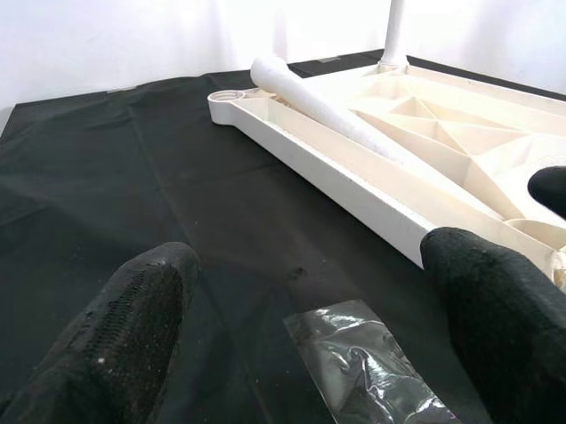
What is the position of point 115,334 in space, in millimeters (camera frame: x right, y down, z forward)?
(-29, 21, 62)

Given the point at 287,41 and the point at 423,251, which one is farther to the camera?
the point at 287,41

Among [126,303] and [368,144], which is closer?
[126,303]

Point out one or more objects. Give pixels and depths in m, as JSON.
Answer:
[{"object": "bag", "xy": [362, 372], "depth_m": 0.200}]

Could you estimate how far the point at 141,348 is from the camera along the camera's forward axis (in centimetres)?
6.6

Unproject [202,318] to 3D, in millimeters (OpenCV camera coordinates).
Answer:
(-53, 70, 236)

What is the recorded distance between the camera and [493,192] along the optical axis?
0.897ft

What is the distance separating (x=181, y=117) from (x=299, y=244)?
12.48 inches

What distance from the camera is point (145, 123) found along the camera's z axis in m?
0.50

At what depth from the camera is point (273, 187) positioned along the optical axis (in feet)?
1.17

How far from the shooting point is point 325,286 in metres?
0.25

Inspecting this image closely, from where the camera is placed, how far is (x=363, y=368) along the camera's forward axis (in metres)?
0.20

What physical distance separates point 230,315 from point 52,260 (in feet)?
0.50

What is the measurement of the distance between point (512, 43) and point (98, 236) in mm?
984

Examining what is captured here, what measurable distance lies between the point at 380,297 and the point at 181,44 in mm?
630

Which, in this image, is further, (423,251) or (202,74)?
(202,74)

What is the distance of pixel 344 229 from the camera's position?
0.30 meters

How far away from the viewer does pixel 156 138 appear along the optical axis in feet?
1.51
